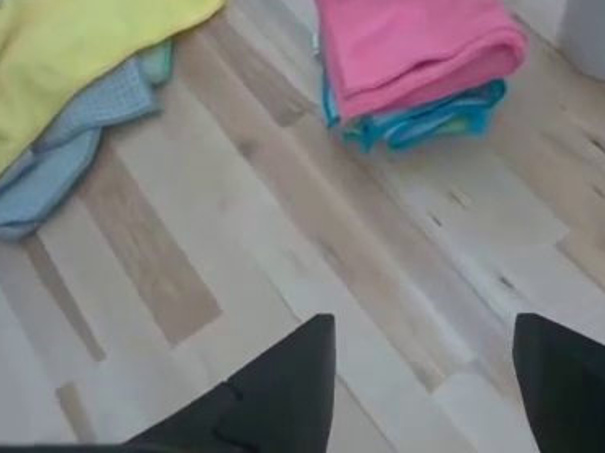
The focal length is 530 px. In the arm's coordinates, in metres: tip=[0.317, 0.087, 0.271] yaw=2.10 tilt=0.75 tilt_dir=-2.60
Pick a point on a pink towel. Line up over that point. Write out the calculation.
Pink towel: pixel (423, 33)
Spot straight below the gripper: (393, 420)
Error right in the picture ≈ 0.025 m
Error up in the picture ≈ 0.291 m
Picture right, in the arm's axes = (cos(yaw), sin(yaw)) = (cos(2.10), sin(2.10)) = (-0.505, 0.863)
Picture up, in the arm's axes = (-sin(yaw), cos(yaw)) = (-0.863, -0.505)
Move = error right × picture right + error up × picture up = 0.025 × (-0.505, 0.863) + 0.291 × (-0.863, -0.505) = (-0.264, -0.125) m
Goal = tip + move = (0.317, 0.087) + (-0.264, -0.125) = (0.053, -0.038) m
Length of the move = √((-0.264)² + (-0.125)²) = 0.292 m
Lined up before the move (within 0.02 m)? 0.292 ≥ 0.02, so no
